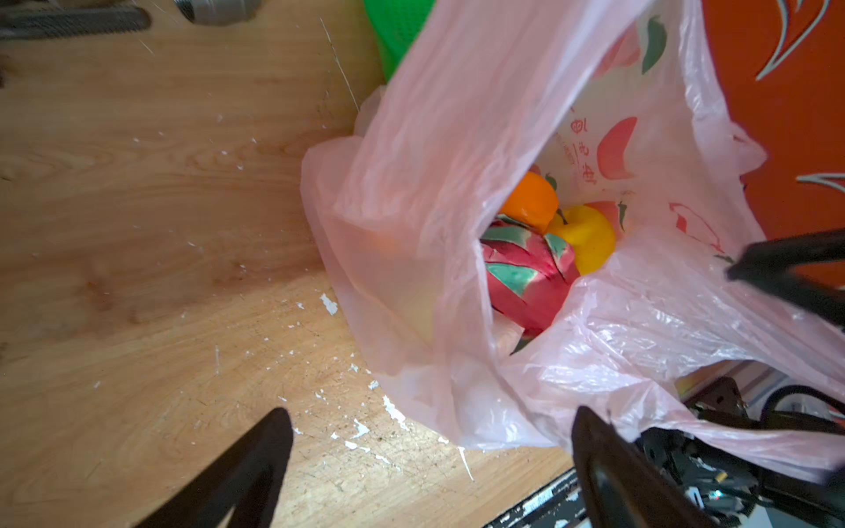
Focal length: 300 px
Query: If the image centre were the origin and the x-axis pointed left, would the yellow fruit seen at (588, 233)'s x value be negative or positive?
(A) positive (B) negative
Result: B
Query: Would the part of the bag seen at (644, 145) be in the half of this photo touching the neighbouring image if the neighbour went on the right?
(A) no (B) yes
Result: B
